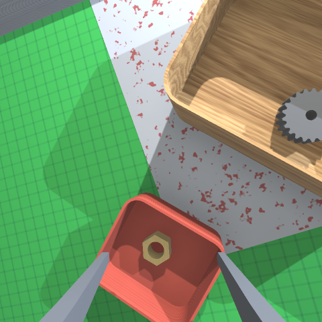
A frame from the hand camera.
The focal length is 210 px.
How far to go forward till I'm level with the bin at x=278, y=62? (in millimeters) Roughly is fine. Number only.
88
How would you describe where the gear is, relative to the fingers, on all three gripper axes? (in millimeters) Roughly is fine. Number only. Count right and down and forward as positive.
[163, -125, 58]
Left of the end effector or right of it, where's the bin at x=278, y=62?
right
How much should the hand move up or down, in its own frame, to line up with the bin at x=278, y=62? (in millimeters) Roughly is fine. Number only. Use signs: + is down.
-190
